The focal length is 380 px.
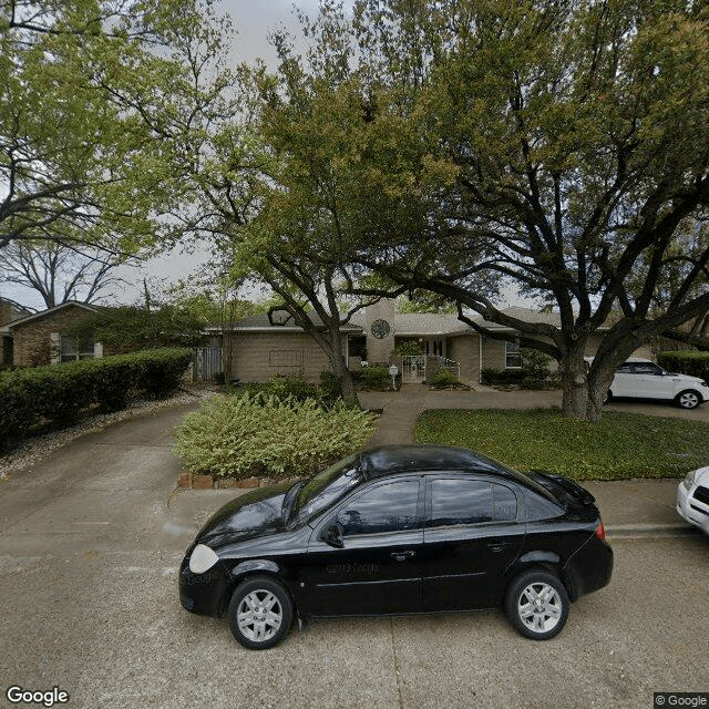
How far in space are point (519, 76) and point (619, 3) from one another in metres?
1.58

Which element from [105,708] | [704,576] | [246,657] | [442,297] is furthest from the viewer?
[442,297]

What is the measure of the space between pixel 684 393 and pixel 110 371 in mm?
17182

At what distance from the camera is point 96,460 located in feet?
23.5

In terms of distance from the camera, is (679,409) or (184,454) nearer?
(184,454)

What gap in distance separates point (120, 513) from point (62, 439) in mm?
4381

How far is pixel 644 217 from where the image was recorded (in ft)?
25.3

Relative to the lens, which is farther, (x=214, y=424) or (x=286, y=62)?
(x=286, y=62)

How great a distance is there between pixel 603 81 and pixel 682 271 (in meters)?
12.3

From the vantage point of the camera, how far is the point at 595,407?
935 centimetres

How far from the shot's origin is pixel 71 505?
544cm

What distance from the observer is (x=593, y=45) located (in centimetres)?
644

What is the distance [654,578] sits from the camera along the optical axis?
3766 millimetres

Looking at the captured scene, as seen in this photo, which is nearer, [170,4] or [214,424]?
[214,424]

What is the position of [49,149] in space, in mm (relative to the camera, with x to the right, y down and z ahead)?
(-9432, -6351, 11672)

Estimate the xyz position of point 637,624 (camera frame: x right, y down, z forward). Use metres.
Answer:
(2.37, 2.26, 3.16)

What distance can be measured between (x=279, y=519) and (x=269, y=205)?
22.1ft

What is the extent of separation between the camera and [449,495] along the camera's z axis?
3.19 m

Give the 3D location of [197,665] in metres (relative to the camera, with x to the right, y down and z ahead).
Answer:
(-1.15, 2.29, 2.78)

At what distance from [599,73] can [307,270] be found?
687cm

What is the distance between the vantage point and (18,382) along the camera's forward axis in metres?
6.83

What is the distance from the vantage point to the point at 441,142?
6914 millimetres

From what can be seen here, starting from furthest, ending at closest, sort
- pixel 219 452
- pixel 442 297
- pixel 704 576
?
1. pixel 442 297
2. pixel 219 452
3. pixel 704 576
